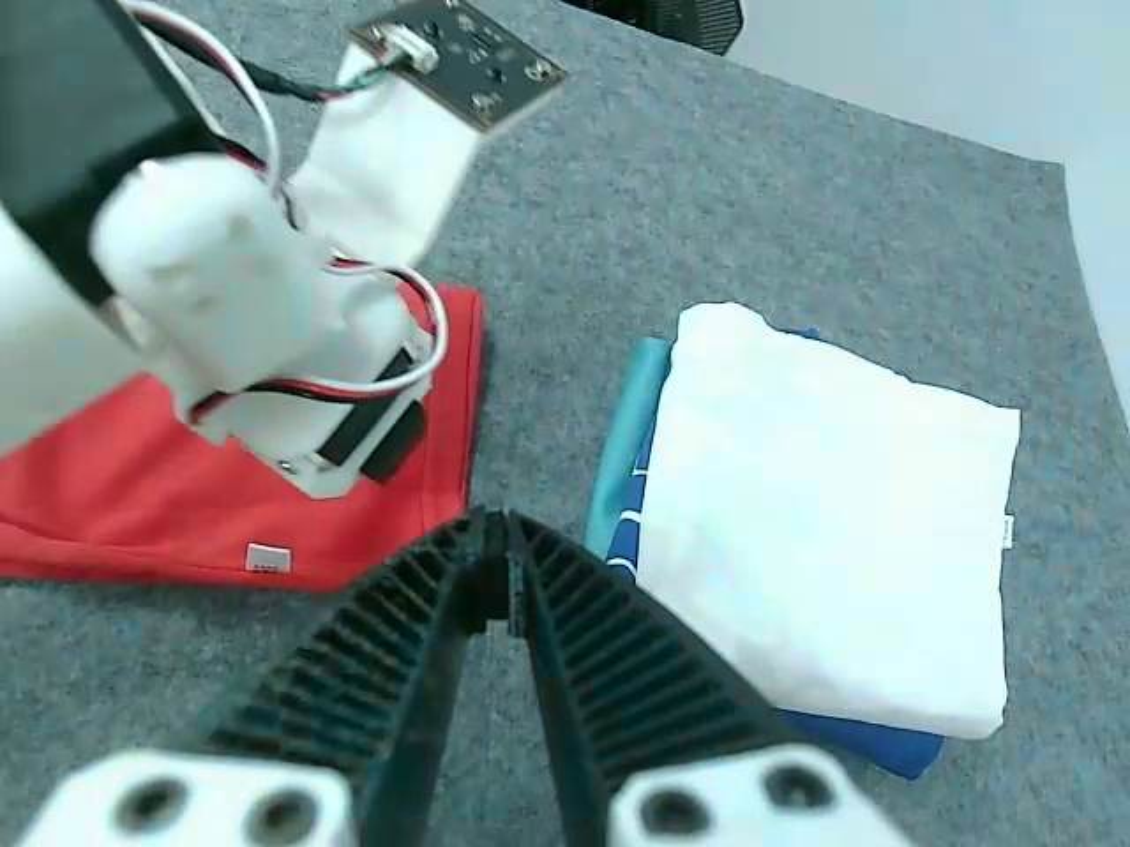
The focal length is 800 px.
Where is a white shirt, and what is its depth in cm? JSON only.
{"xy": [830, 530], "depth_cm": 34.3}
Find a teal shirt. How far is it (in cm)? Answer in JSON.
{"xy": [620, 450], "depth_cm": 37.0}
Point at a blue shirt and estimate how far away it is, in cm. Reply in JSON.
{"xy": [867, 740], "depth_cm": 31.7}
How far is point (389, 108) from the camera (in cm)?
20.8
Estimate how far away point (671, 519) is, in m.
0.34
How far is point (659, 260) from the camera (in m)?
0.45
